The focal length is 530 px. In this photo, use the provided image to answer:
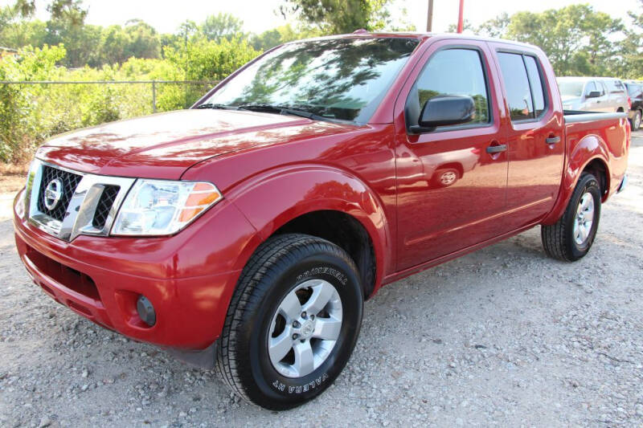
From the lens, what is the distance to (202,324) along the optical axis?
7.08ft

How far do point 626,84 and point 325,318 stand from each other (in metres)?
20.5

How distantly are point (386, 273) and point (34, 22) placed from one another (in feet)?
28.8

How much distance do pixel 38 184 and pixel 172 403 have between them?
1.27 m

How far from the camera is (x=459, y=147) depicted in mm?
3242

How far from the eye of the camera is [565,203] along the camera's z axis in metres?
4.40

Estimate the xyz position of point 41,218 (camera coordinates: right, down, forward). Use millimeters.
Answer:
(-1330, 23, 2521)

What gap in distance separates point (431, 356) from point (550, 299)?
1401 millimetres

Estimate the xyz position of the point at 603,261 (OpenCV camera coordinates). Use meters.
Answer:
(2.59, 0.44, 4.88)

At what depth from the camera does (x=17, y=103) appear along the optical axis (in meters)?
8.26

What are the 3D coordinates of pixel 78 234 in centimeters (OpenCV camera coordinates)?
(-102, 9, 223)

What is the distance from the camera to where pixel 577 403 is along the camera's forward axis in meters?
2.68

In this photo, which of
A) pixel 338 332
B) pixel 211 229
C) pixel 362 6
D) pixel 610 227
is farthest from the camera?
pixel 362 6

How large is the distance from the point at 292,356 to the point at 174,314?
0.72m

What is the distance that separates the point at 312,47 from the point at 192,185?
1894 millimetres

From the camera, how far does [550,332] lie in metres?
3.46

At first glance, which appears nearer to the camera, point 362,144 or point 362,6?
point 362,144

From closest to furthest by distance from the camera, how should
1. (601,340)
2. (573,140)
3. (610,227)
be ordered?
(601,340) → (573,140) → (610,227)

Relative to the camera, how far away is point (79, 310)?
236cm

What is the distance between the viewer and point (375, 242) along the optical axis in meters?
2.83

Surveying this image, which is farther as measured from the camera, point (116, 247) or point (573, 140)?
point (573, 140)

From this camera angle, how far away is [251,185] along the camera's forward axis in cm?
225

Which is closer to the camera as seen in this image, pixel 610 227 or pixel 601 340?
pixel 601 340
